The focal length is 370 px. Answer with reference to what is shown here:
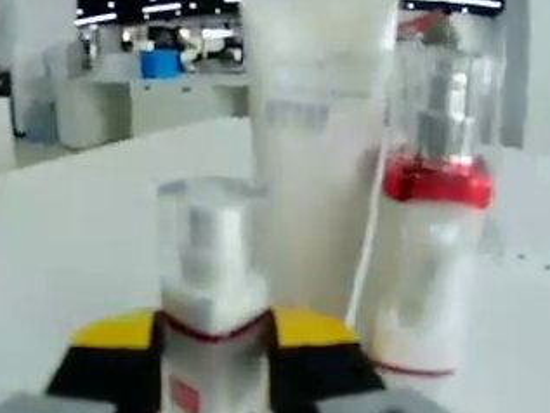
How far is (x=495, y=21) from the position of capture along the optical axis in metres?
4.25

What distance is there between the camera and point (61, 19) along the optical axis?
3522mm

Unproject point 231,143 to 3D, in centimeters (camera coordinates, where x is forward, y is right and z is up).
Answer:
(74.6, -9.0, 13.2)

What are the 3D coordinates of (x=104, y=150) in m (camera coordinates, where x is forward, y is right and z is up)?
(0.634, -0.323, 0.103)

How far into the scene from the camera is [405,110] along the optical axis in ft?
0.35

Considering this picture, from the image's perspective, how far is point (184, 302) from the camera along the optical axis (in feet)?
0.31

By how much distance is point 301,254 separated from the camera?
5.18 inches

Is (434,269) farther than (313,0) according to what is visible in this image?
No

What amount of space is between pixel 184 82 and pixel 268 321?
9.024 ft

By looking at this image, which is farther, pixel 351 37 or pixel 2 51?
pixel 2 51

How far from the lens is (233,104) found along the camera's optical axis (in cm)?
262.3

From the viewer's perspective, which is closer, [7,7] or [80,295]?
[80,295]

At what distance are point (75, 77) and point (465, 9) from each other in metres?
5.44

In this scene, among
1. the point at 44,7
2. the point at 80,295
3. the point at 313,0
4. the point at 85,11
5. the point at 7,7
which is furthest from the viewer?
the point at 85,11

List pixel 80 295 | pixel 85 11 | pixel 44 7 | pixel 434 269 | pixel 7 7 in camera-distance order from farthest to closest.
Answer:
pixel 85 11 > pixel 44 7 > pixel 7 7 > pixel 80 295 > pixel 434 269

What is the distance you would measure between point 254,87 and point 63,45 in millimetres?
4159

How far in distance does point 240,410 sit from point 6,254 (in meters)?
0.28

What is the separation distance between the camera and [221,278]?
3.54 inches

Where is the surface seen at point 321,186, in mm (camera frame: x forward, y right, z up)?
(121, 16, 6)

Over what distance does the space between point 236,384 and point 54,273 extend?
225 millimetres

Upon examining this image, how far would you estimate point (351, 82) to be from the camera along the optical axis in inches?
4.29

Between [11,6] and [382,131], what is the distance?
4.69 meters

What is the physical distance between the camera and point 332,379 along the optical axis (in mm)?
82
